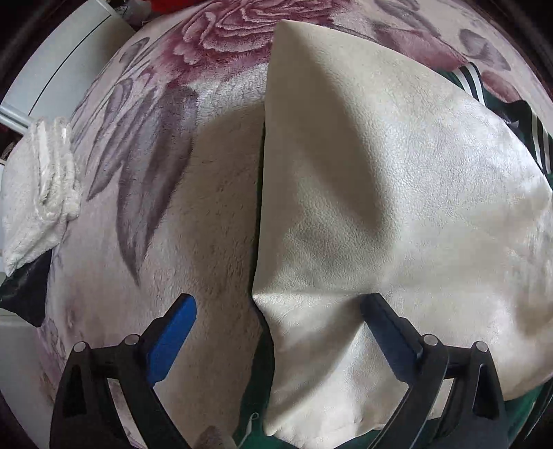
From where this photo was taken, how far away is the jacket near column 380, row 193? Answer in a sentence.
Seen from the camera, the jacket near column 380, row 193 lies at a depth of 91 mm.

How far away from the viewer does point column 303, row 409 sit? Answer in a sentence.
By my estimate, point column 303, row 409 is 99 mm from the camera.

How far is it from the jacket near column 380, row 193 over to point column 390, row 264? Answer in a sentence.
The 3D distance between the jacket near column 380, row 193 and point column 390, row 264 comes to 39 mm.

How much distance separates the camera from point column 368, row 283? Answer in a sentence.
By my estimate, point column 368, row 283 is 107 mm from the camera.

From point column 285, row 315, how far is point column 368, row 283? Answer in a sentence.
As the crow flies, point column 285, row 315 to point column 368, row 283 is 50 mm.

